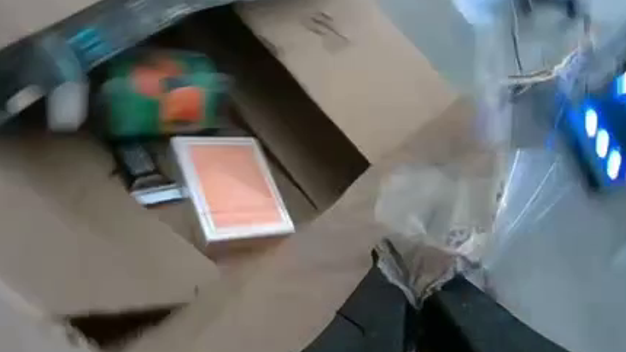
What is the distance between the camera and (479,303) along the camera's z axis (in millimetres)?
74

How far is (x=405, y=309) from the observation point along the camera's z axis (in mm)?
75

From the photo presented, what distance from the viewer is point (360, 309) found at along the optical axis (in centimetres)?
7.4

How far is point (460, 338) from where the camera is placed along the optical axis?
0.066 meters

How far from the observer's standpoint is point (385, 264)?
0.093 metres
